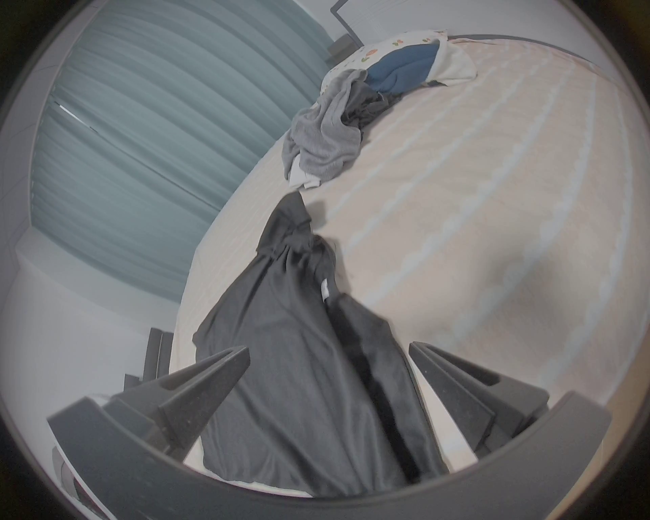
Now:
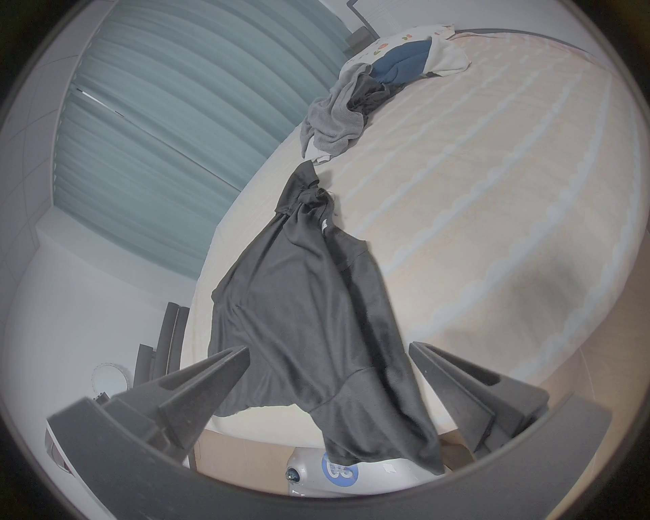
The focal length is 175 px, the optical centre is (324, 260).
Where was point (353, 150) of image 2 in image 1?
[351, 175]
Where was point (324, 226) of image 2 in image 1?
[325, 293]
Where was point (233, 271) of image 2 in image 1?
[214, 316]
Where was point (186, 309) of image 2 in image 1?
[170, 335]
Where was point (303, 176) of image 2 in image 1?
[290, 213]
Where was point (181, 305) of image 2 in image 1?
[165, 330]
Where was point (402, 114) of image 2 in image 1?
[408, 131]
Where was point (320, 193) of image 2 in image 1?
[315, 242]
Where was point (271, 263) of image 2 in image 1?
[257, 320]
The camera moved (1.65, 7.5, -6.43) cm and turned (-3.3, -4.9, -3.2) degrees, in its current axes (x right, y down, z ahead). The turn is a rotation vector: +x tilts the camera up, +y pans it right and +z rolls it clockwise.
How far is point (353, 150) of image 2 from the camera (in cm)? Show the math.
In image 1: (351, 175)
Lens distortion: too large to triangulate
Depth: about 34.0 cm
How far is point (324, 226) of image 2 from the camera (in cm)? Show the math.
In image 1: (325, 293)
Lens distortion: small
Corrected for the turn = (325, 293) rotated by (3.3, 4.9, 3.2) degrees = (338, 283)
Parallax in y = 283 - 226 = 57 px
Pixels from centre = 283 - 260 = 23 px
Depth = (focal length * move down - pixels from centre * move ahead) / parallax = (175 * 7.5 - 23 * (-6.43)) / 57 = (1312.5 - (-147.89)) / 57 = 1460.39 / 57 = 25.6 cm
